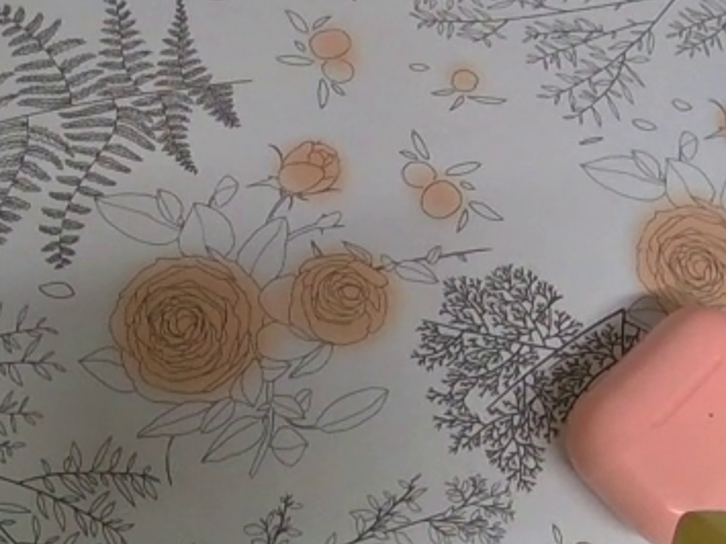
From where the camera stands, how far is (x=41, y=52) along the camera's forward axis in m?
0.23

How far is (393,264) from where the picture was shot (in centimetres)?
22.3

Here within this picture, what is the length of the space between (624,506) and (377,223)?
9.7cm

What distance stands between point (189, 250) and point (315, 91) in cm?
6.4

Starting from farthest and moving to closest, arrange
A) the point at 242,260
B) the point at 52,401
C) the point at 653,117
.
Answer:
the point at 653,117 → the point at 242,260 → the point at 52,401

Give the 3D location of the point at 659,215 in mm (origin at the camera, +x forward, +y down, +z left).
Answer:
(240, -17, -87)

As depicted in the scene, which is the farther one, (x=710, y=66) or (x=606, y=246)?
(x=710, y=66)

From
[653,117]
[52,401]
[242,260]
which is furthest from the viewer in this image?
[653,117]

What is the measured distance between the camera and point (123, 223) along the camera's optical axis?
21.7cm

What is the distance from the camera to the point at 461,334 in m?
0.22

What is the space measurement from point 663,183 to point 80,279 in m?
0.17

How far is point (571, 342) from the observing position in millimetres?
222

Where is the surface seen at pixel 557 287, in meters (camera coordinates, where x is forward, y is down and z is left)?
(0.227, 0.004, -0.054)

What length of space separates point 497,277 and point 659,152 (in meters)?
0.07

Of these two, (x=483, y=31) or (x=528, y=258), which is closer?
(x=528, y=258)

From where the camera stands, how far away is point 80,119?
227mm

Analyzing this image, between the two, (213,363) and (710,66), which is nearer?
(213,363)

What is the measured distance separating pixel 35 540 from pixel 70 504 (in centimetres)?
1.1

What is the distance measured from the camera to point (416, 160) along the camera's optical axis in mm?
236

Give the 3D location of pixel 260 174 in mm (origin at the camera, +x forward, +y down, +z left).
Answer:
(228, -28, 30)

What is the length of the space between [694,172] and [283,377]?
14.0 cm

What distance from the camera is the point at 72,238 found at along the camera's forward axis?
21.4 cm

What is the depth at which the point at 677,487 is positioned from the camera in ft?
0.63
